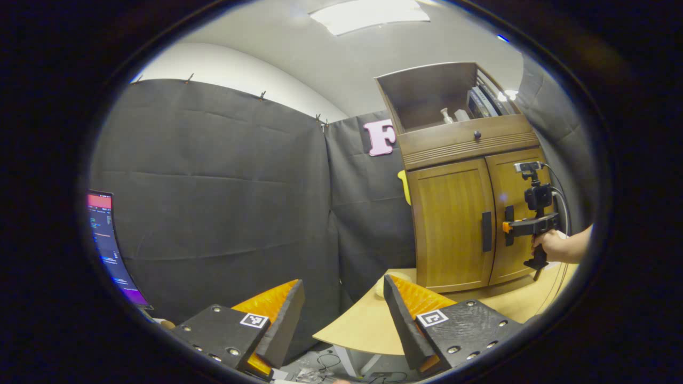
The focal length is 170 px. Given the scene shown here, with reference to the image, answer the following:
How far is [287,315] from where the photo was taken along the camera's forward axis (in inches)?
3.29

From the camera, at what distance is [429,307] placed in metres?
0.077

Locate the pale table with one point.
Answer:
[373, 325]

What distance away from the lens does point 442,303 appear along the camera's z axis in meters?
0.077

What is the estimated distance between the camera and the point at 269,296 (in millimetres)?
102

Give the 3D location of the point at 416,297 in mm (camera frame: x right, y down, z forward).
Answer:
(55, 84, 93)

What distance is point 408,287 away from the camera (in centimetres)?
11.2

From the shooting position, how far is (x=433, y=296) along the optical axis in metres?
0.089

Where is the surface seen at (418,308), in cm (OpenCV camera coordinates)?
(5.0, 8.4, 7.9)

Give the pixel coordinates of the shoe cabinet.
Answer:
[469,202]

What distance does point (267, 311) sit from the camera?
0.261ft

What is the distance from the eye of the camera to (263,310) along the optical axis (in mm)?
80
